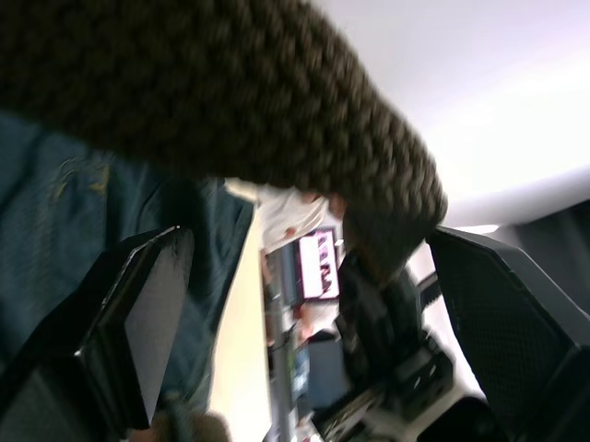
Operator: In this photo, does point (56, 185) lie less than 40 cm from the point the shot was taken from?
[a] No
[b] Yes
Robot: b
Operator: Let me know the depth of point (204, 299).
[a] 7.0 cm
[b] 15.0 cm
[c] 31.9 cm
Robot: c
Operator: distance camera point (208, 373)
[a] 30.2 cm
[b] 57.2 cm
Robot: a
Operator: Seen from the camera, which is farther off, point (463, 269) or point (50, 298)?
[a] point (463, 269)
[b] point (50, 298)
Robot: b
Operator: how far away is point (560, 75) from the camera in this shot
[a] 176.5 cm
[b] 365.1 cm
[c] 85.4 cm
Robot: c
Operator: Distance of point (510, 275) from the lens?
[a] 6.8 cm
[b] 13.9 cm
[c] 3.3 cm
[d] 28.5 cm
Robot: a
